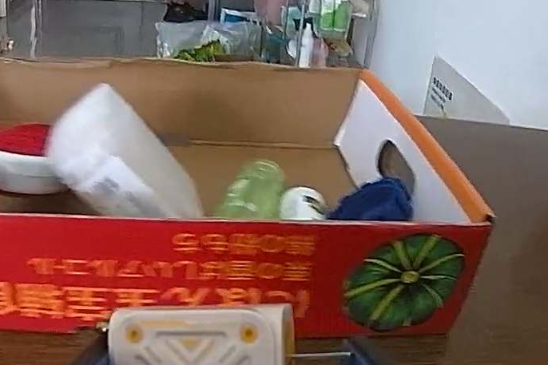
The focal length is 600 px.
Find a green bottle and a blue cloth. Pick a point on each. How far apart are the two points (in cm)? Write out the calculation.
Green bottle: at (253, 188), depth ≈ 35.0 cm
Blue cloth: at (373, 200), depth ≈ 34.1 cm
Offset across the image ≈ 7.0 cm
Depth offset = 35.0 - 34.1 = 0.9 cm
Total distance = √(offset across the image² + depth offset²) = √(7.0² + 0.9²) = 7.1 cm
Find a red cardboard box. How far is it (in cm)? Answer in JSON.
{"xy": [97, 283], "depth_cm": 25.4}
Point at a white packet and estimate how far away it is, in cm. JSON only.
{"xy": [121, 156], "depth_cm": 28.9}
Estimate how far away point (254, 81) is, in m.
0.447
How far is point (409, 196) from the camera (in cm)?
34.4
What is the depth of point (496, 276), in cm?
34.4
